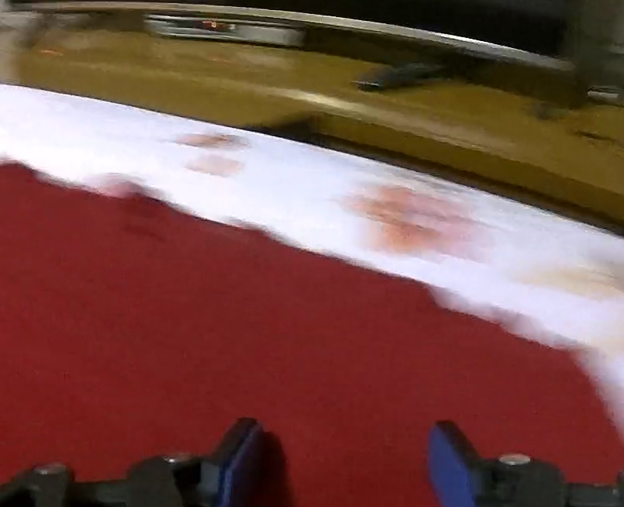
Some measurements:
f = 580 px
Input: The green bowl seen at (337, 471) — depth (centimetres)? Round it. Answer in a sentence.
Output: There isn't a green bowl in this view.
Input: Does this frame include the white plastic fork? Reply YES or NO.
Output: NO
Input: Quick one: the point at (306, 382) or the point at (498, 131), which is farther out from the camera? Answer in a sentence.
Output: The point at (498, 131) lies farther out.
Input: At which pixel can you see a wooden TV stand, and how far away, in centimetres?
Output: (445, 117), 63 centimetres
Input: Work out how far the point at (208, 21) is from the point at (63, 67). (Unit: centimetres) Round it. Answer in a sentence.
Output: I get 24 centimetres.
